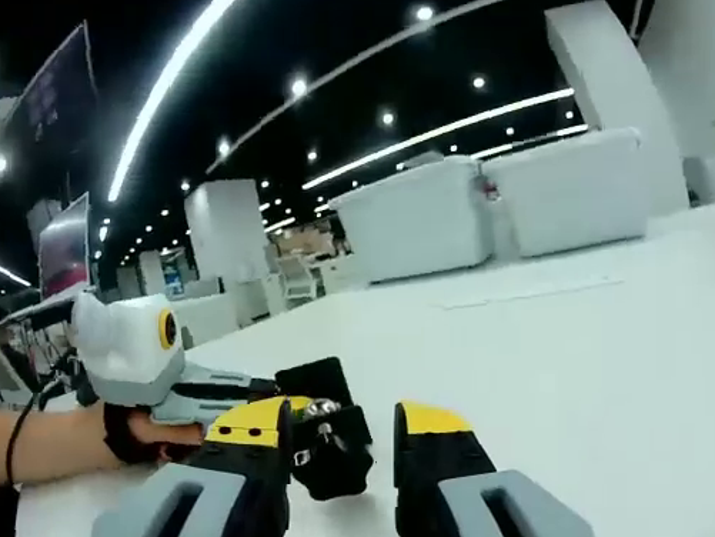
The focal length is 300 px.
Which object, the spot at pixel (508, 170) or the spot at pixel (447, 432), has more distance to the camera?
spot at pixel (508, 170)
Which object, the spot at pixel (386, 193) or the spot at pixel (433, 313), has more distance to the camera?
spot at pixel (386, 193)
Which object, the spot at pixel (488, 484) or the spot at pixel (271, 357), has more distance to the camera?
spot at pixel (271, 357)
